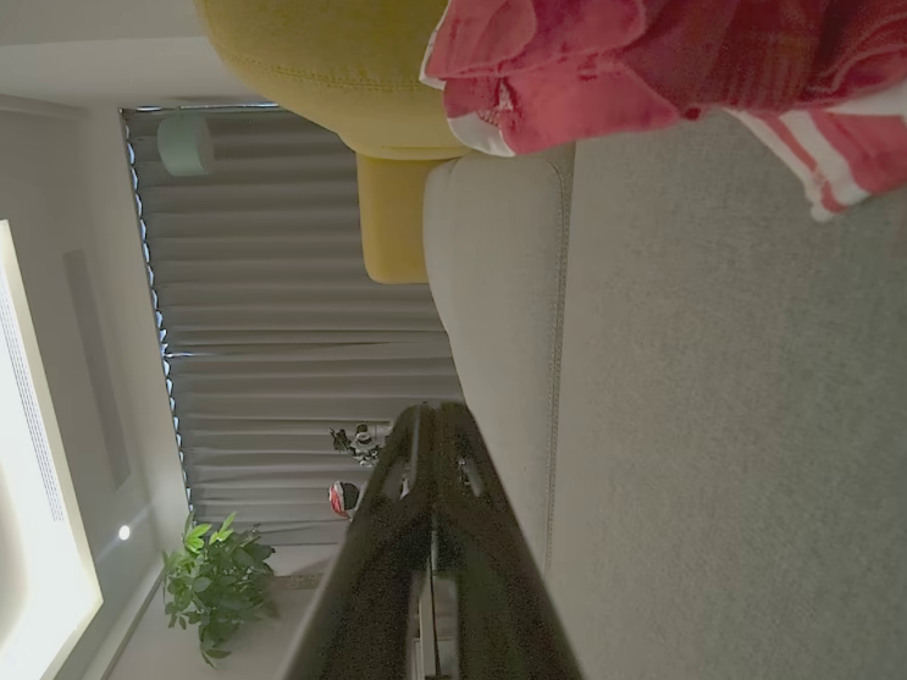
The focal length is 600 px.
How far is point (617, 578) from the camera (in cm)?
31.3
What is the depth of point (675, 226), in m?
0.237
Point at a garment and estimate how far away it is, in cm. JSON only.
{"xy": [658, 1], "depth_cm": 10.6}
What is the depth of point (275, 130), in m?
3.575
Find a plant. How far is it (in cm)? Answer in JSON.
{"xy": [219, 573], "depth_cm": 354.1}
